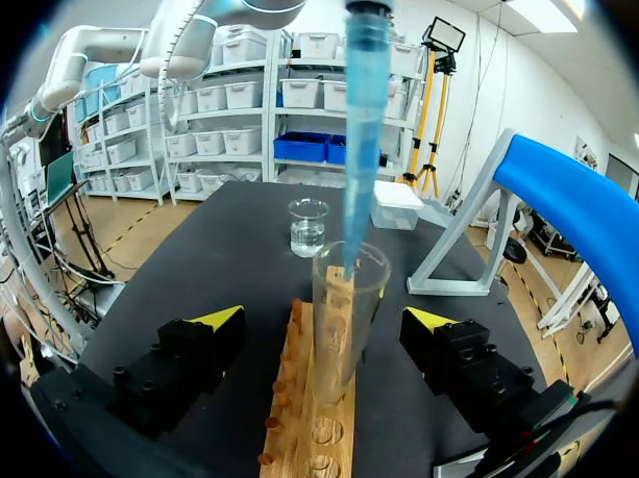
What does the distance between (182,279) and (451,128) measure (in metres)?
2.508

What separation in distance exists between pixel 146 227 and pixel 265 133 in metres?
1.488

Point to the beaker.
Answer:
(308, 227)

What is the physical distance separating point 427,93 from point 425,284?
1.539 meters

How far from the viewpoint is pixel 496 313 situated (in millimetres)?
268

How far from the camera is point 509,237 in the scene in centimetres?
125.6

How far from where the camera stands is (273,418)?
0.145 meters

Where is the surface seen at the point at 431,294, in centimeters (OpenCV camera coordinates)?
(17.8, 9.0, 31.3)

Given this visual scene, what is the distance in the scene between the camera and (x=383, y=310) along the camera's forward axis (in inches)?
11.42

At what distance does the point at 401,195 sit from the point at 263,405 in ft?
1.552

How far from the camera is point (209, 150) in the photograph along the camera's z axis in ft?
5.722

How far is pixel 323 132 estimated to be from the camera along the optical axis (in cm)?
206.0

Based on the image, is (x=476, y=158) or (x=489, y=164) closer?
(x=489, y=164)

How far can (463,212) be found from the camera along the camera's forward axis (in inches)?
9.37

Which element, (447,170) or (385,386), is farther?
(447,170)

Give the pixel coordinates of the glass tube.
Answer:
(342, 313)

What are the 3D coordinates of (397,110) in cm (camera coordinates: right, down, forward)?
(58.3, -96.1, 137.5)

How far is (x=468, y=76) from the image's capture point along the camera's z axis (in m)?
1.417
